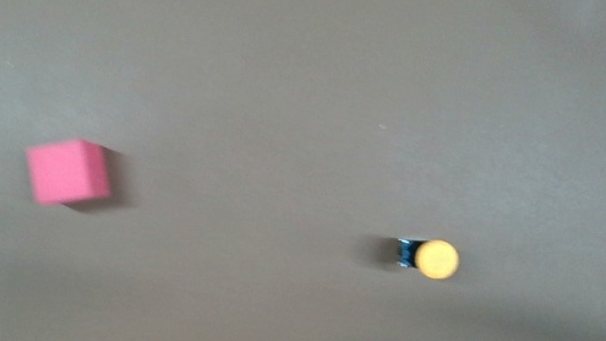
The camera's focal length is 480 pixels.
If the image were rotated 180 degrees, which side would the red cube located at [70, 171] be on, left or right?
Answer:
Right.
Which side of the red cube located at [70, 171], right or left, should a spoon go if it must sit between the red cube located at [70, 171] and the button located at [430, 258] in the picture?
Answer:
Right.
